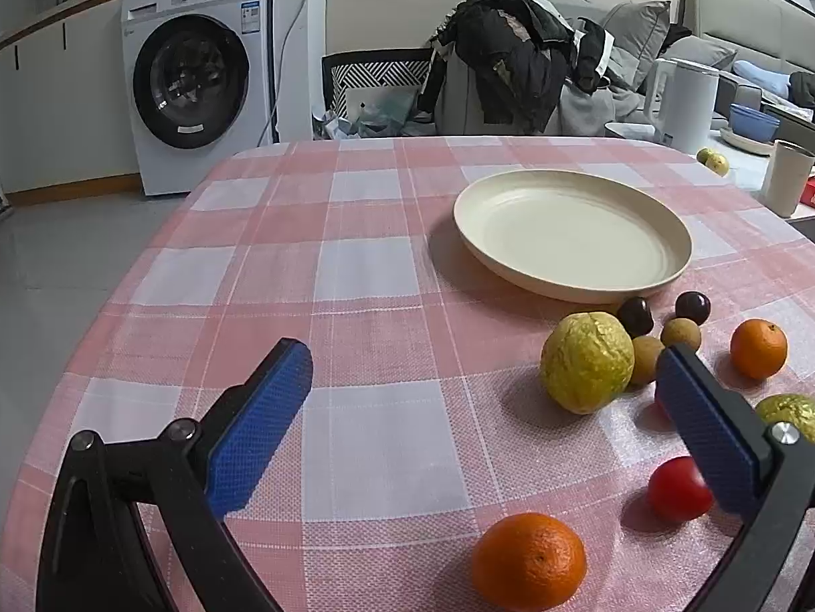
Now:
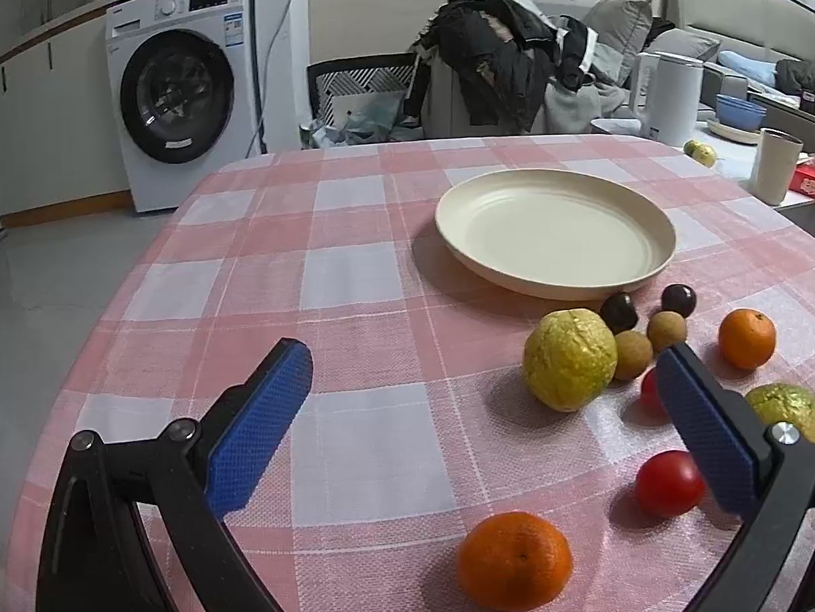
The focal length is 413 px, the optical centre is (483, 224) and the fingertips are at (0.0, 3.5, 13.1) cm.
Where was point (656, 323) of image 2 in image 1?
[671, 329]
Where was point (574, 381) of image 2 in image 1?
[593, 384]
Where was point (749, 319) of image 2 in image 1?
[761, 329]
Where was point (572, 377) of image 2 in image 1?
[591, 379]
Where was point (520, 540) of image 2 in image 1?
[536, 542]
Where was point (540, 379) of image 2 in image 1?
[559, 380]
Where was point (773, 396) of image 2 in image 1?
[786, 406]
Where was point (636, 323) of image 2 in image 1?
[651, 328]
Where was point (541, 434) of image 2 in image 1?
[556, 436]
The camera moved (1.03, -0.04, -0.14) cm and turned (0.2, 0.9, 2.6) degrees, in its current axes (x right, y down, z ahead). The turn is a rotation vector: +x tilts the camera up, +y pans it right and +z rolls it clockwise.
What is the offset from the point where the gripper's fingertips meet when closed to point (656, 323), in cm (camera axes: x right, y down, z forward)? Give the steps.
Same point in image 1: (671, 329)
Lens distortion: too large to triangulate
Depth by eye ≈ 26.6 cm
Right of the camera ≈ 12.1 cm
Down from the camera ≈ 7.0 cm
From the fingertips = (right, down, depth) - fingertips = (12.1, 7.0, 26.6) - (0.0, 3.5, 13.1) = (12.1, 3.5, 13.5) cm
If I closed now, would that point be between the fingertips? no
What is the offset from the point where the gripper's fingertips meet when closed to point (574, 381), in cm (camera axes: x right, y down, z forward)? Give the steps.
Same point in image 1: (593, 384)
Lens distortion: too large to triangulate
Depth by eye ≈ 20.5 cm
Right of the camera ≈ 4.8 cm
Down from the camera ≈ 8.4 cm
From the fingertips = (right, down, depth) - fingertips = (4.8, 8.4, 20.5) - (0.0, 3.5, 13.1) = (4.8, 4.9, 7.4) cm
If I closed now, would that point be between the fingertips? no
